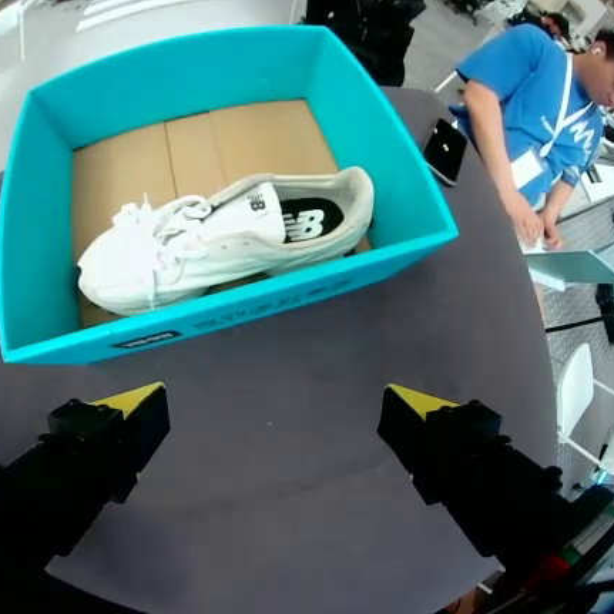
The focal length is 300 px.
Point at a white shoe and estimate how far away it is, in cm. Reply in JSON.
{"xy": [269, 222], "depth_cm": 22.4}
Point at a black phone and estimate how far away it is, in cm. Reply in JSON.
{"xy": [443, 151], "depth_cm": 40.8}
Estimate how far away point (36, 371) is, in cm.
26.5
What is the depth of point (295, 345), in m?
0.32
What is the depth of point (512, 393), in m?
0.33
